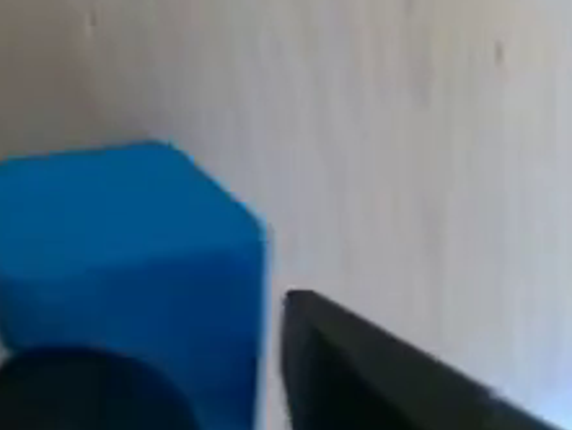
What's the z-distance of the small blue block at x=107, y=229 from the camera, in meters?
Close to 0.089m.
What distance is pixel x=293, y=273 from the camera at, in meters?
That's 0.135m.
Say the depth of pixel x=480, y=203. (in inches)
5.9in or so.
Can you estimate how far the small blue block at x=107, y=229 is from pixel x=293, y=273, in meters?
About 0.051m, straight-line.
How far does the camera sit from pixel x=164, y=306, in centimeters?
Maybe 8.7cm.
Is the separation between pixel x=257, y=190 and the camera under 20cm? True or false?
true
